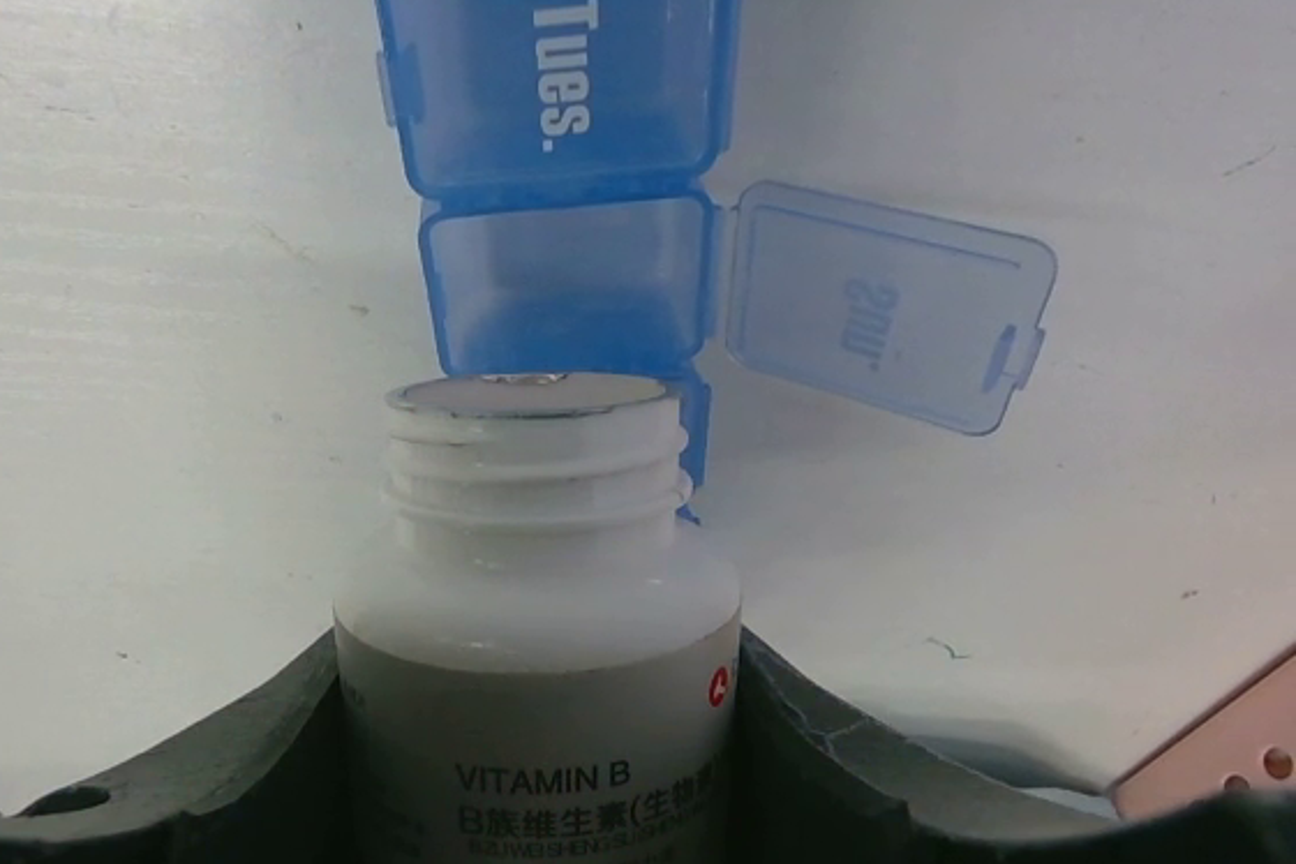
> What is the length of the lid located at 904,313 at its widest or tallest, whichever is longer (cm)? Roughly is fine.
Roughly 4cm
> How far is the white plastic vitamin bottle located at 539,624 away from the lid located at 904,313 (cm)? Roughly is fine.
Roughly 6cm
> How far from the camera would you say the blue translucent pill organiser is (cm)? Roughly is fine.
Roughly 10cm
